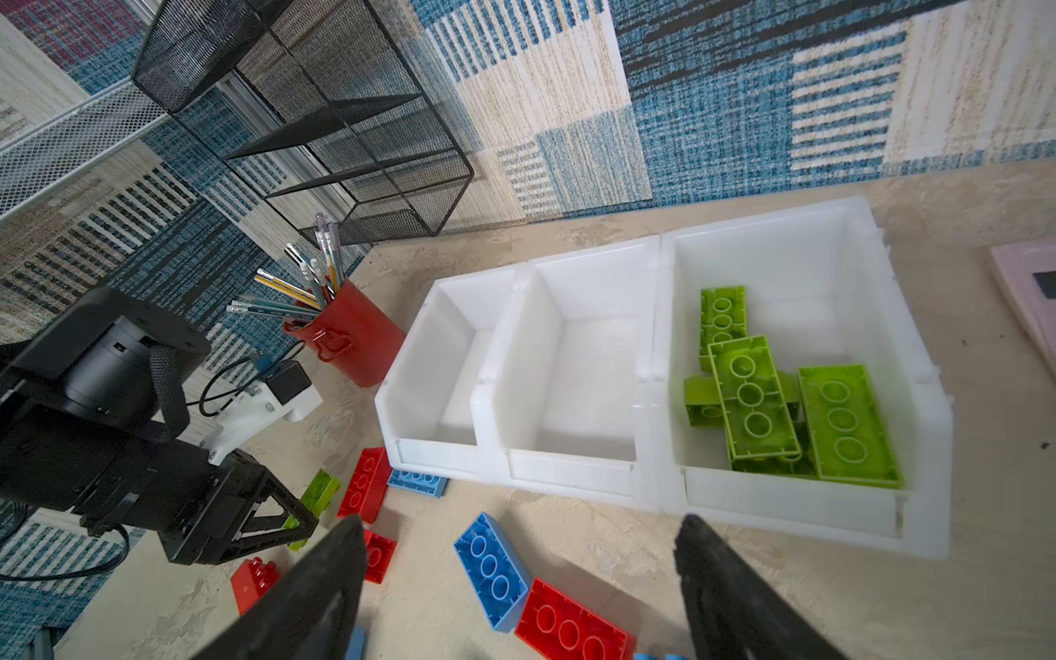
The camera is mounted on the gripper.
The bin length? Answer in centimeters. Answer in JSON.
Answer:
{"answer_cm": 18.4}
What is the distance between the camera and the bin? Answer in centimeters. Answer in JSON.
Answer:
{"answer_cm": 18.9}
